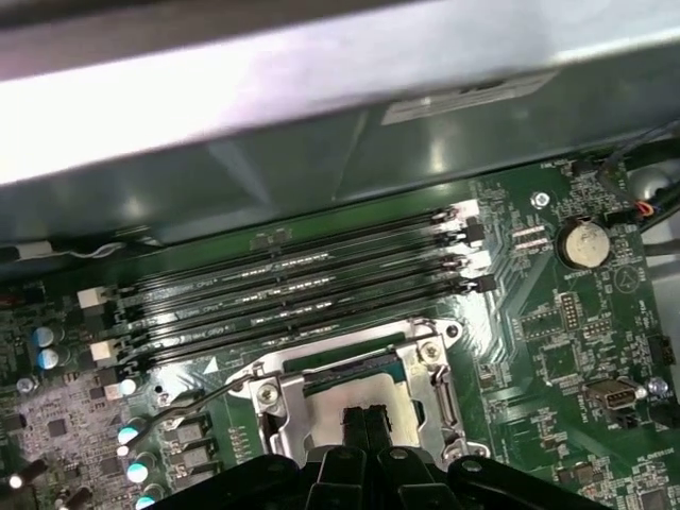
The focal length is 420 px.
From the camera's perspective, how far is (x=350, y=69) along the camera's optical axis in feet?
0.199

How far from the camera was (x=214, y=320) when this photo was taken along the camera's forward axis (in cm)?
17.6

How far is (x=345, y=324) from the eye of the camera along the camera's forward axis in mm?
180

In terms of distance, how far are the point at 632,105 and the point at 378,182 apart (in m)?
0.076

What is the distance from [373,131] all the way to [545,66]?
0.101 feet

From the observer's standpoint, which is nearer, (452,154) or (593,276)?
(452,154)

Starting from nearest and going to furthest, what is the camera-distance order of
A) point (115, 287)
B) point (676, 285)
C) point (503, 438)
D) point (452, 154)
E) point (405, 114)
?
point (405, 114) < point (452, 154) < point (115, 287) < point (503, 438) < point (676, 285)

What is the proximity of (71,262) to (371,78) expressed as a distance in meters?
0.154

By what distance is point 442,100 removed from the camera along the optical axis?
2.85 inches

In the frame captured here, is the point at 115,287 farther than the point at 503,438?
No

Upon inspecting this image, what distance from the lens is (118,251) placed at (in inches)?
6.80

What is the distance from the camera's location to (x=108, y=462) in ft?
0.570

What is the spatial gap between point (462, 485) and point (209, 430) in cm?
11.7

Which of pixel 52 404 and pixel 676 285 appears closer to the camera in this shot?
pixel 52 404

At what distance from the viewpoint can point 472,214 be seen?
167 mm

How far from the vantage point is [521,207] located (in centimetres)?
18.7

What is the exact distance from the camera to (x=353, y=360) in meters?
0.179

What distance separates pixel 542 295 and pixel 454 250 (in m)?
0.049

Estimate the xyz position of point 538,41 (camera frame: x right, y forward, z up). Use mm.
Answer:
(30, 63, 33)

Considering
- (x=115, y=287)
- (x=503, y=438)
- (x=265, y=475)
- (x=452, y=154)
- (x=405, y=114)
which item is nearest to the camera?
(x=405, y=114)

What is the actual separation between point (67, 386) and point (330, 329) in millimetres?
112

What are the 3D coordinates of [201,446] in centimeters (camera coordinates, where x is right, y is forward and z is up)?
(-5.6, 17.1, -7.6)

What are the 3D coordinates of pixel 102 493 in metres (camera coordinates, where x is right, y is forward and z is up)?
(-0.099, 0.174, -0.097)
